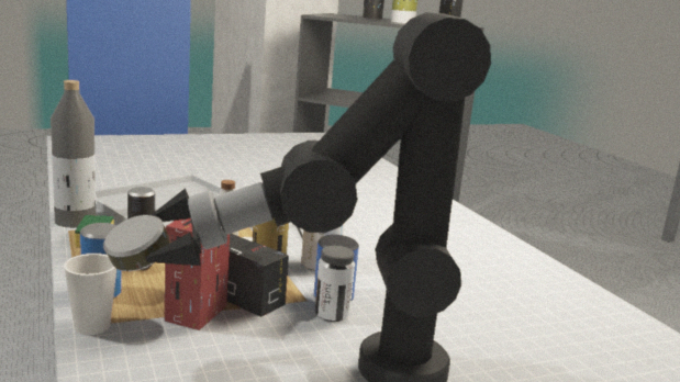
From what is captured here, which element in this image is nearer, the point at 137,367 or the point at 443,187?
the point at 443,187

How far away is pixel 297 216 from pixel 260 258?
0.264m

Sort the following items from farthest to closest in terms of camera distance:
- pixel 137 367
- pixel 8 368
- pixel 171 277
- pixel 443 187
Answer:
1. pixel 8 368
2. pixel 171 277
3. pixel 137 367
4. pixel 443 187

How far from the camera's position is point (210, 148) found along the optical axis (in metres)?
2.159

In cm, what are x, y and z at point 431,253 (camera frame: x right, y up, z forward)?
(12.1, -8.2, 90.3)

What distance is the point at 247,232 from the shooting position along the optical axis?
1.497 meters

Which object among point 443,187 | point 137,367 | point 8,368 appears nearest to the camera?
point 443,187

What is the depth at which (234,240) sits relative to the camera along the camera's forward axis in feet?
3.910

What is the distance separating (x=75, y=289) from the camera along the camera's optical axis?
0.997 m

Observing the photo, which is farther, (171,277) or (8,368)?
(8,368)

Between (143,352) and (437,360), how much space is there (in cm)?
43.6

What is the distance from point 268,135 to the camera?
2.403m

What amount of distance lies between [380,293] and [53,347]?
5.234 ft

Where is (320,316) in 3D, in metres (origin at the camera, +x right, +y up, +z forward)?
(-0.034, -0.213, 1.144)

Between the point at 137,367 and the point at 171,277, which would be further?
the point at 171,277

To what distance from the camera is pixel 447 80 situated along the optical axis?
83.3 cm

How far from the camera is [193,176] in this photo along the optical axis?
1798 millimetres

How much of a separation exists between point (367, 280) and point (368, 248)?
6.44 inches

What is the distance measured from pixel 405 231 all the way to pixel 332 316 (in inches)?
11.26

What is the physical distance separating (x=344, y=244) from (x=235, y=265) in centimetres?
19.4

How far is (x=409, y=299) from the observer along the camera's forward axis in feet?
3.021

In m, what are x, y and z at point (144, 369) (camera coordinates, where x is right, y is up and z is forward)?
(-0.281, -0.257, 0.957)

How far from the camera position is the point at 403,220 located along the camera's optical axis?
0.918 m
